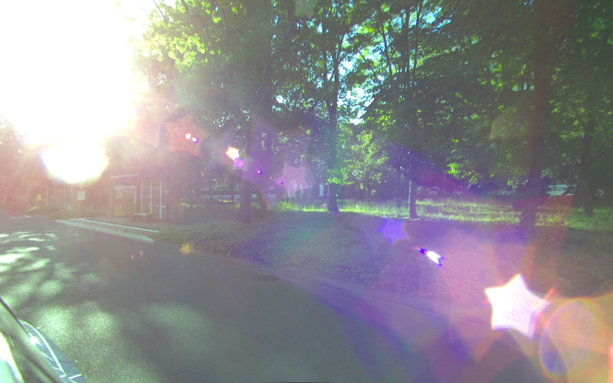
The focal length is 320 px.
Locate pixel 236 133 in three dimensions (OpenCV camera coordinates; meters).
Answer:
(-4.01, -3.40, 19.67)

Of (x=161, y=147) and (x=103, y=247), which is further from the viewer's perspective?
(x=161, y=147)

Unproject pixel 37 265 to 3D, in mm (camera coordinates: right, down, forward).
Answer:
(-6252, 1719, 7546)

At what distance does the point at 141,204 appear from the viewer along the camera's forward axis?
18.5m

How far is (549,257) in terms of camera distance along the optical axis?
493 cm

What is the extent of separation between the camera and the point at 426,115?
8413mm

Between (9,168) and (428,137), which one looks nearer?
(428,137)

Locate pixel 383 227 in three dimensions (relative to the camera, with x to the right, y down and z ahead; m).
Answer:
(3.16, 1.41, 12.33)

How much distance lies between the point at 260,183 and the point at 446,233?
13.5 m

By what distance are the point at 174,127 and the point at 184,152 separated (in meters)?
3.26

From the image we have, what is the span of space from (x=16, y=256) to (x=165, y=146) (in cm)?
1682

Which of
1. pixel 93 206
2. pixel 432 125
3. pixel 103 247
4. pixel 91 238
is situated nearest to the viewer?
pixel 432 125

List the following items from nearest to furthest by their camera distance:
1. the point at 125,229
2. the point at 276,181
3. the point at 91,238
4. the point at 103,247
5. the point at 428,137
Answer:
the point at 428,137 < the point at 103,247 < the point at 91,238 < the point at 125,229 < the point at 276,181

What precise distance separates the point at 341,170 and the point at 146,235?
442 inches

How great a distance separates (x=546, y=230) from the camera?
30.0 ft

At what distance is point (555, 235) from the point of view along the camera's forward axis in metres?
9.01

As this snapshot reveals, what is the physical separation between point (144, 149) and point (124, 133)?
95.8 inches

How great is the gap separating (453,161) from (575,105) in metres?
4.79

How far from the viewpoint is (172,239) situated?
10439 mm

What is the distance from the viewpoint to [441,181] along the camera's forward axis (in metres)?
36.4

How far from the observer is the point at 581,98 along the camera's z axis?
10482 millimetres

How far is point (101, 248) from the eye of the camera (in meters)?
10.4

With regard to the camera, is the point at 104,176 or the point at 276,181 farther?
the point at 104,176
